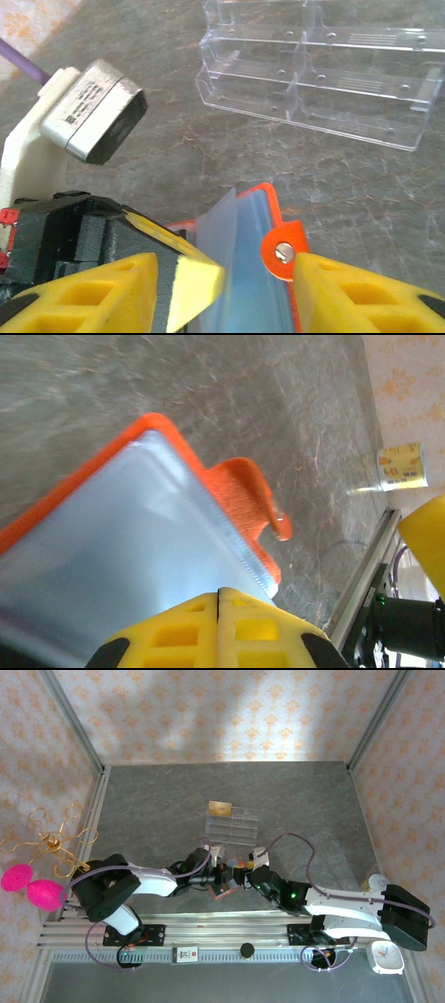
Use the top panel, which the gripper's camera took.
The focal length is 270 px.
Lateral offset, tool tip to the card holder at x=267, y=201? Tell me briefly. Close to 1.1 inches to the right.
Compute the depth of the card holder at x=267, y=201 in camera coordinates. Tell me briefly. Close to 7.4 inches.
